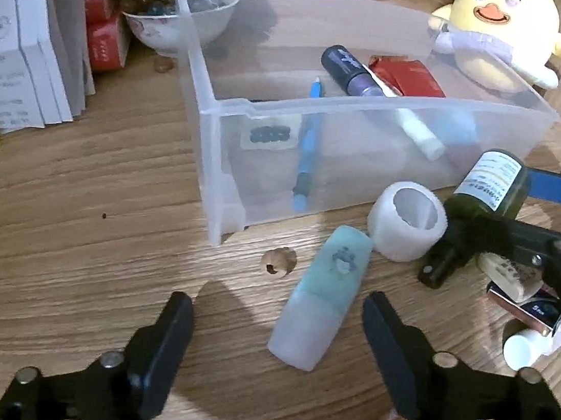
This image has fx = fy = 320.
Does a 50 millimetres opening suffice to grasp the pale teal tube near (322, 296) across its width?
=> Yes.
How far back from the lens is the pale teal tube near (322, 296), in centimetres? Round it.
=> 13
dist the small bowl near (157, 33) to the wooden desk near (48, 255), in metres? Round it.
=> 0.19
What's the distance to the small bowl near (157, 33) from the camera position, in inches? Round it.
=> 8
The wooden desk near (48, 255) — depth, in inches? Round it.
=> 5
